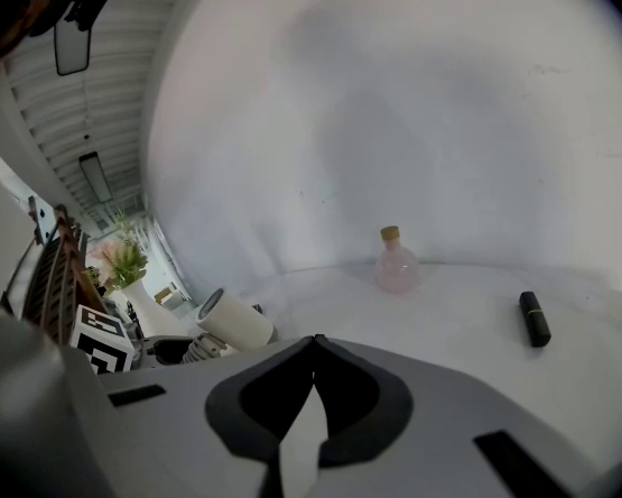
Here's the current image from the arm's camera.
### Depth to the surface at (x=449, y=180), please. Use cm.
22.8 centimetres.

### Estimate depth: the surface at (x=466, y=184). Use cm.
Depth: 21.4 centimetres.

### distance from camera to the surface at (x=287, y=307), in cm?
About 36.1 centimetres.

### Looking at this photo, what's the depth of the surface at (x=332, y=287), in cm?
It's 36.9 centimetres away.

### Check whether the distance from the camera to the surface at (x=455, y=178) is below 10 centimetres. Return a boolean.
false

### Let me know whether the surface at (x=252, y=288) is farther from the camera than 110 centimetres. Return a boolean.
false

